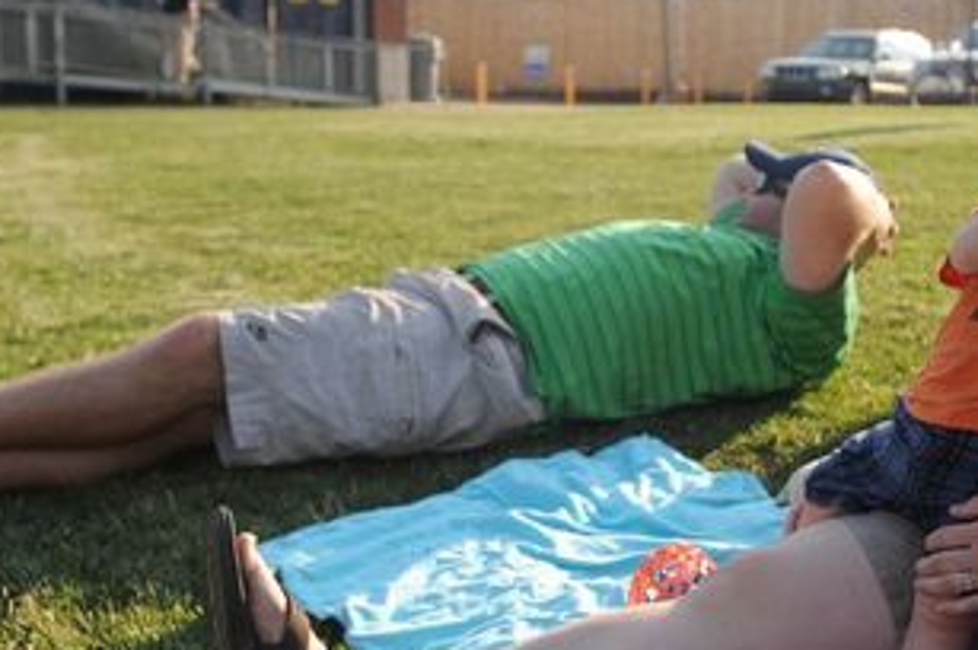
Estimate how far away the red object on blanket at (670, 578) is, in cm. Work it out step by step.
Edges: (625, 604), (709, 553)
Physical span ≈ 19.4 cm
Span in the image = √((709 - 625)² + (604 - 553)²) = 98 px
Focal length ≈ 1480 px
Depth = focal length × physical span / span in the image = 1480 × 19.4 / 98 = 293.0 cm
